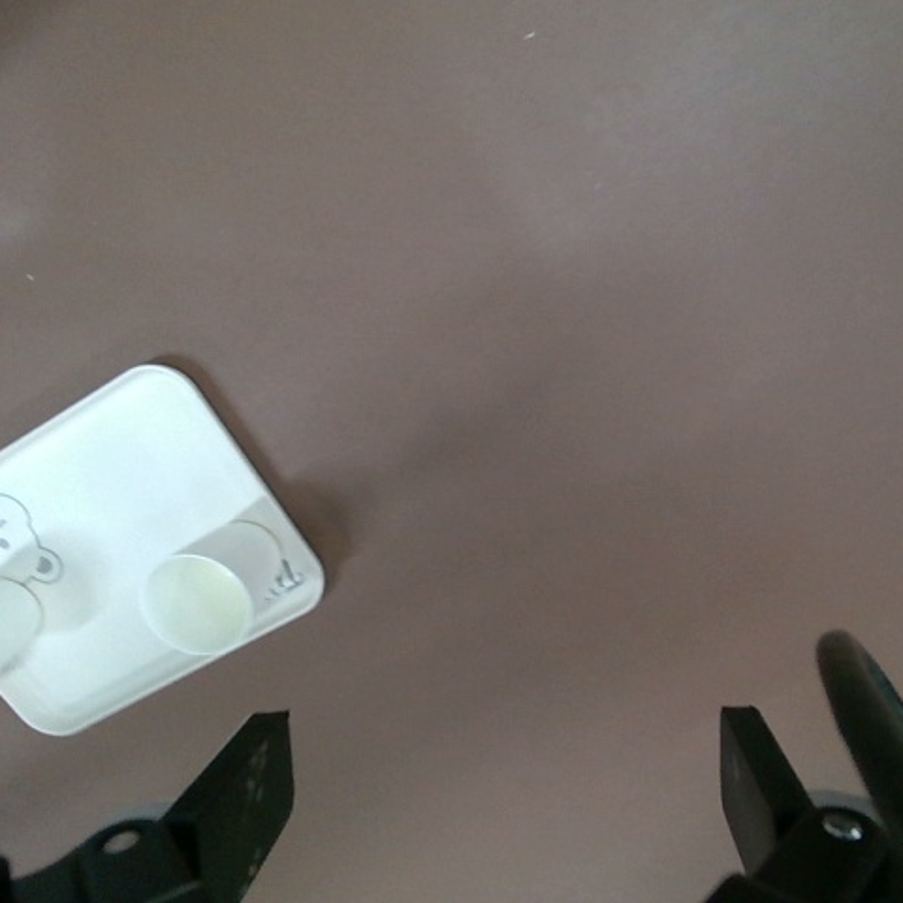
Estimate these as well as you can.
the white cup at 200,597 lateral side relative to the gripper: Left
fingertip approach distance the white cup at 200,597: 13 in
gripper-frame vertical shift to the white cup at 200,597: Down by 3 in
